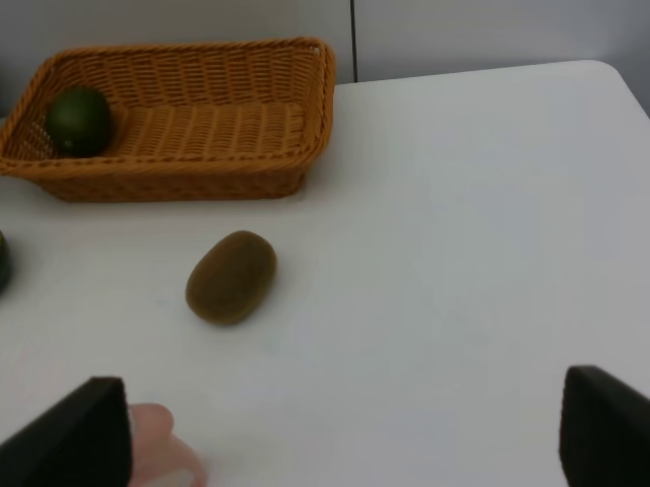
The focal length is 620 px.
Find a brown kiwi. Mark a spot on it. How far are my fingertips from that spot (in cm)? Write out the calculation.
Where the fingertips would meet: pixel (340, 398), depth ~ 12.0 cm
Brown kiwi: pixel (231, 279), depth ~ 45.4 cm
Ahead = object depth - fingertip depth = 45.4 - 12.0 = 33.4 cm
Right of the fingertips ~ -7.3 cm
Down from the fingertips ~ -0.4 cm
Total distance = sqrt(ahead**2 + right**2 + down**2) = sqrt(33.4**2 + (-7.3)**2 + (-0.4)**2) = 34.2 cm
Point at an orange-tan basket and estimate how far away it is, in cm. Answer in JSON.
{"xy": [226, 121], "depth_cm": 64.8}
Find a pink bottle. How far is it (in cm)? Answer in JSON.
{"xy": [166, 462], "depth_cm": 35.1}
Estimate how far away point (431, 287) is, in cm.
47.5
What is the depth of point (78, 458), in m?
0.091
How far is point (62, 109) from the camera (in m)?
0.587
